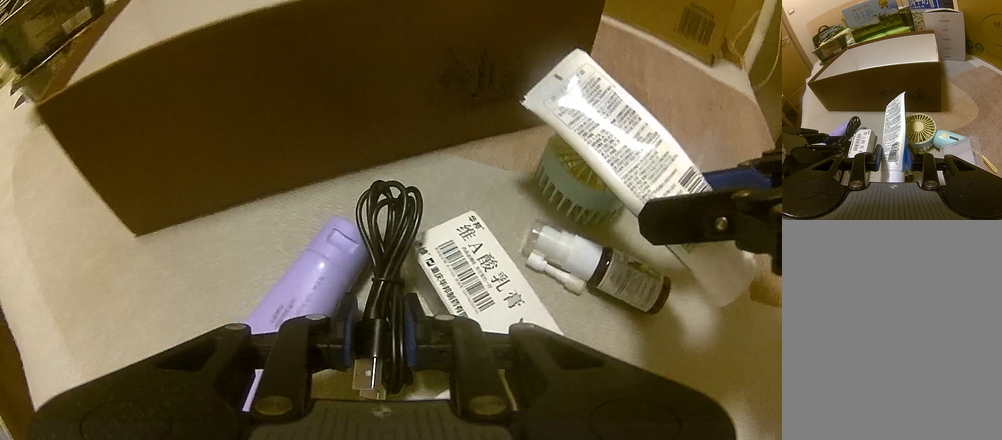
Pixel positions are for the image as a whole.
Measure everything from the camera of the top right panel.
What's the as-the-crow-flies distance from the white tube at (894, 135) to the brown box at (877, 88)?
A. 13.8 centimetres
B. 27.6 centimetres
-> A
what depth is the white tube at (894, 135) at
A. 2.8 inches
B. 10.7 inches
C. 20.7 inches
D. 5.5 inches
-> D
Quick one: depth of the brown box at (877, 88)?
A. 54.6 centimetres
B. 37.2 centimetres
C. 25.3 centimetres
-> C
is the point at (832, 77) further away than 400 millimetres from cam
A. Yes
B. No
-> B
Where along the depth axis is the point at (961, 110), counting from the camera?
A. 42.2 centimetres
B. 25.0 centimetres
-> B
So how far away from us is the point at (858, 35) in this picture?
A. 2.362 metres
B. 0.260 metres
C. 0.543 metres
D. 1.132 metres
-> C
